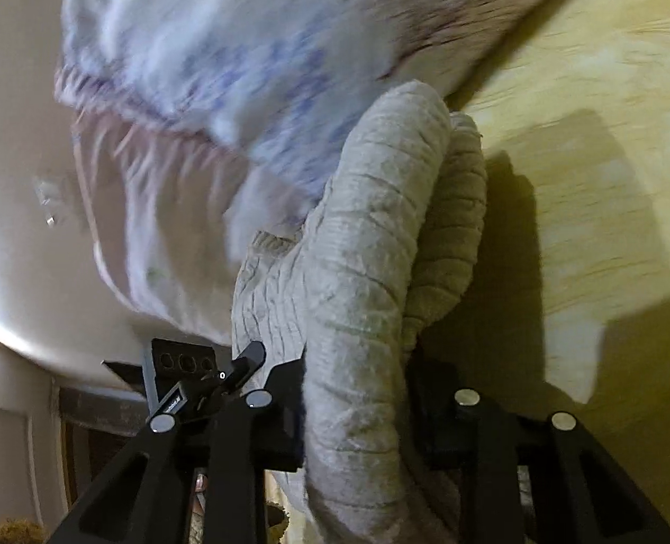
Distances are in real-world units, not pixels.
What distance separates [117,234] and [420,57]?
391 mm

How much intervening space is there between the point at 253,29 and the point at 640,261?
0.217 meters

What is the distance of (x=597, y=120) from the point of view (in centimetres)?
9.6

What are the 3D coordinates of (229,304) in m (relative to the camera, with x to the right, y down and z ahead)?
(-0.151, 0.047, 0.450)

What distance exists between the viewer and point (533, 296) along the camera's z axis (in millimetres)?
126

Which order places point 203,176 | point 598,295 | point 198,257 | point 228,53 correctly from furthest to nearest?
point 198,257 > point 203,176 > point 228,53 > point 598,295

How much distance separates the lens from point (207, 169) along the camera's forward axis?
0.292 metres

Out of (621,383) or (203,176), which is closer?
(621,383)

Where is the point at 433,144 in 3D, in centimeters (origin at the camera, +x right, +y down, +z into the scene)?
(2.9, -3.8, 8.7)

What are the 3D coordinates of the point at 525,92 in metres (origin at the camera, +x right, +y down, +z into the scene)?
(0.101, -0.097, 0.133)

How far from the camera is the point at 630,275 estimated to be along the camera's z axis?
8.4 cm

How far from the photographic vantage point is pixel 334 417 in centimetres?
7.1

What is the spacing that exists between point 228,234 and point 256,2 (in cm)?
25.7

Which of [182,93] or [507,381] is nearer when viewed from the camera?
[507,381]

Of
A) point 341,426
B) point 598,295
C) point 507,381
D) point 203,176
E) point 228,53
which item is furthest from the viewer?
point 203,176

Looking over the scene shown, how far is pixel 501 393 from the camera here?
13.3 cm

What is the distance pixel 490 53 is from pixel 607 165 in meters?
0.114

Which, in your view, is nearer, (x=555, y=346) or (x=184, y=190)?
(x=555, y=346)

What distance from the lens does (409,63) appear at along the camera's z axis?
150 millimetres

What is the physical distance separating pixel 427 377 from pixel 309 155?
0.603ft

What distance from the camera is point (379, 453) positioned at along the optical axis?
67 mm

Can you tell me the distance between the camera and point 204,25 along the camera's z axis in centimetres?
14.3

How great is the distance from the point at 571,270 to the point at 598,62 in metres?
0.103
